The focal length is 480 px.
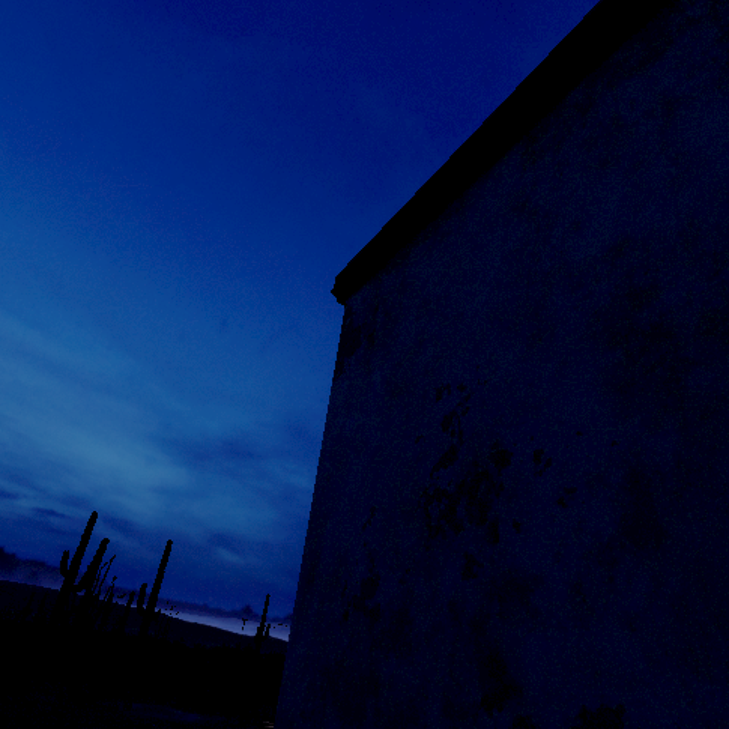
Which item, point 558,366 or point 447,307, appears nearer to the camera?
point 558,366

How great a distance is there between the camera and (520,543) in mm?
1549

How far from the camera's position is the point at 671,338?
4.67 feet

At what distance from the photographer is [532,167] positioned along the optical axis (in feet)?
7.74

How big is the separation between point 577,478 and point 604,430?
0.17m

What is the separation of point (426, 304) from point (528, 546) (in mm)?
1500

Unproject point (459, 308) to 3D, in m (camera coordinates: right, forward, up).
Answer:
(0.46, 2.41, 0.26)

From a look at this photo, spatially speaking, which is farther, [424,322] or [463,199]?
[463,199]

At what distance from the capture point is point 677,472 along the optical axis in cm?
125

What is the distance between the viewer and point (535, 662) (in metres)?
1.34

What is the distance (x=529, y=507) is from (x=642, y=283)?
0.80m

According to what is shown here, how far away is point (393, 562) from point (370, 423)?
0.85m

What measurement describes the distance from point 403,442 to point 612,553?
116 centimetres

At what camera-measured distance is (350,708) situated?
6.20ft

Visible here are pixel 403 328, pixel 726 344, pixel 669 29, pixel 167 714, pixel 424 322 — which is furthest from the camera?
pixel 167 714

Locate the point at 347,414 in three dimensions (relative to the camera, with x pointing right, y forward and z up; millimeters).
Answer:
(-102, 2985, -318)

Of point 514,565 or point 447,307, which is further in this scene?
point 447,307

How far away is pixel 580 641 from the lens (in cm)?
126

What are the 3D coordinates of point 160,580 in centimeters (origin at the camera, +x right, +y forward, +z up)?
(-1798, 4043, -1915)

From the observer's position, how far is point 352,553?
233cm

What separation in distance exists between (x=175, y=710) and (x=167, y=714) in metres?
1.64

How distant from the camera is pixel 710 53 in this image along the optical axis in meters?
1.75

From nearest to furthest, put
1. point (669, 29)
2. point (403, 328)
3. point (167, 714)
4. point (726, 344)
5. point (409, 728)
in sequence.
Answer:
point (726, 344) < point (409, 728) < point (669, 29) < point (403, 328) < point (167, 714)
